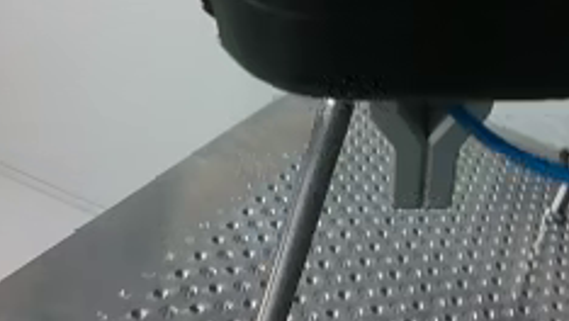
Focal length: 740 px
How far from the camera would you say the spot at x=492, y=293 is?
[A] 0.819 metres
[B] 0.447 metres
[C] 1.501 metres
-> [B] 0.447 metres
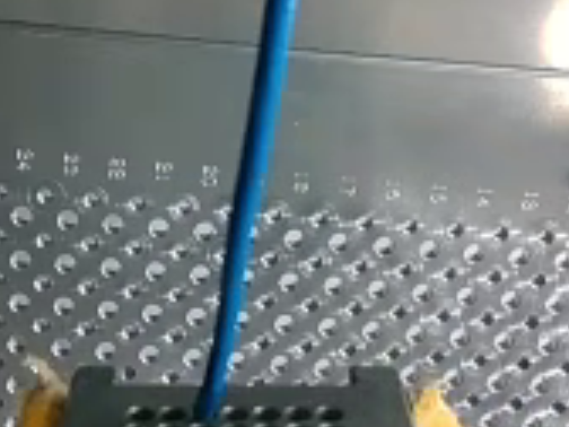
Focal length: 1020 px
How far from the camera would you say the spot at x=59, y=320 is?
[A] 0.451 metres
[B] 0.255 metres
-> [A] 0.451 metres
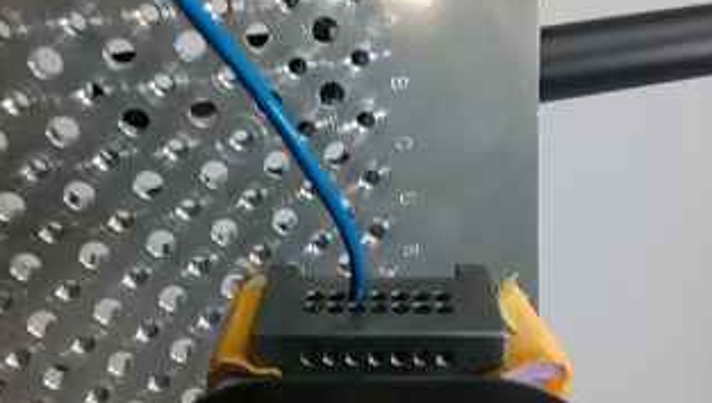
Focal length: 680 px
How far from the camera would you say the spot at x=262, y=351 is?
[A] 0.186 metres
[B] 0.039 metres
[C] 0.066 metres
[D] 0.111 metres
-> [D] 0.111 metres
